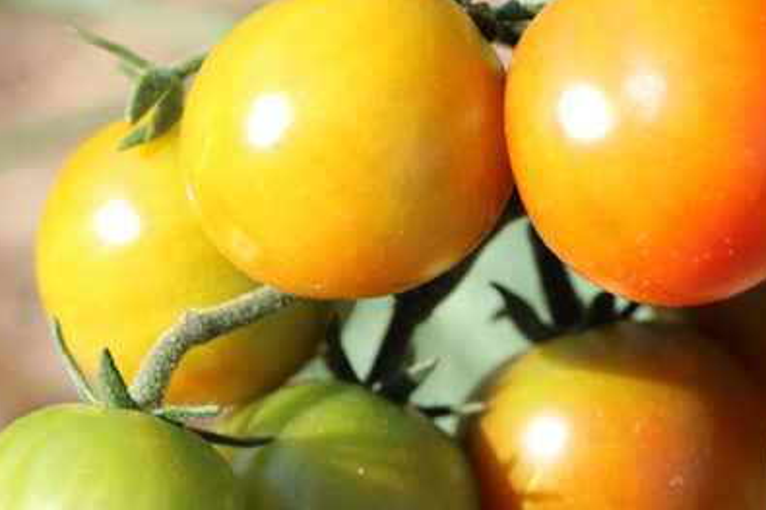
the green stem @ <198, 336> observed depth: 0.160 metres
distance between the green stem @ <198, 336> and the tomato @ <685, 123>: 0.046 metres
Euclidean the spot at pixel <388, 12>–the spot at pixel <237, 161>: 0.016 metres
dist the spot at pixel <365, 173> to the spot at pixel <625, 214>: 0.020 metres
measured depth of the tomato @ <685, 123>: 0.142 metres
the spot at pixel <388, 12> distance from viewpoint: 0.150 metres
